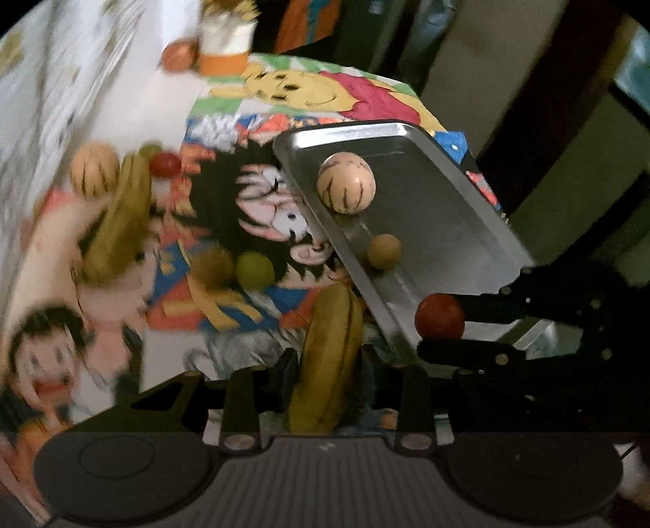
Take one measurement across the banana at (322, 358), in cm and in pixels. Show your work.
Real span ~ 2.6 cm
Edge pixels: (302, 353), (355, 367)
Span in the image = sqrt((355 - 302)**2 + (367 - 353)**2) = 55 px
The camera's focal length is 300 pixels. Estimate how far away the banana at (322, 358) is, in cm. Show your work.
Distance from the camera = focal length * real span / span in the image = 300 * 2.6 / 55 = 14.2 cm
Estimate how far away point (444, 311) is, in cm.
16.5
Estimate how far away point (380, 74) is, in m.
1.985
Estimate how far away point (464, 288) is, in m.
0.249
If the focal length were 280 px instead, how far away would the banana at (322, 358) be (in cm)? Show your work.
Distance from the camera = focal length * real span / span in the image = 280 * 2.6 / 55 = 13.2 cm
